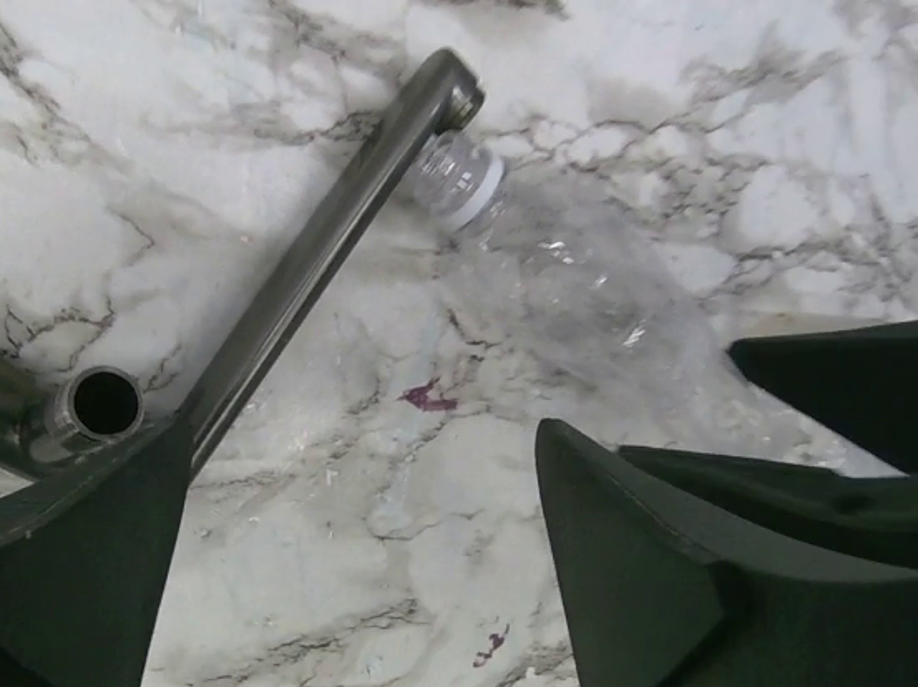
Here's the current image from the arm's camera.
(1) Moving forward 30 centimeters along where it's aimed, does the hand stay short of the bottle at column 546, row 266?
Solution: Nope
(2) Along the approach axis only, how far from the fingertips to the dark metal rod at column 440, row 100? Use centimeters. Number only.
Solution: 12.7
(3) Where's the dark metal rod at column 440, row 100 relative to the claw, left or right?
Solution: right
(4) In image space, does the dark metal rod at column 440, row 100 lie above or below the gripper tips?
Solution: Above
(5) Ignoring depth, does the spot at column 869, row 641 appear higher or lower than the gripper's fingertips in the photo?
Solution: Lower
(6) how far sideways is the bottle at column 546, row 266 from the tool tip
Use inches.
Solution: 3.0 to the right
